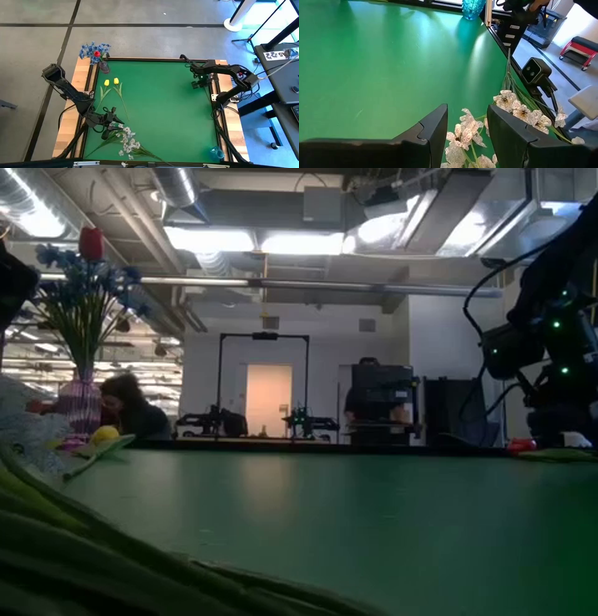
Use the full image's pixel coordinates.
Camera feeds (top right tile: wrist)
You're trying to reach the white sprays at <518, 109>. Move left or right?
Right
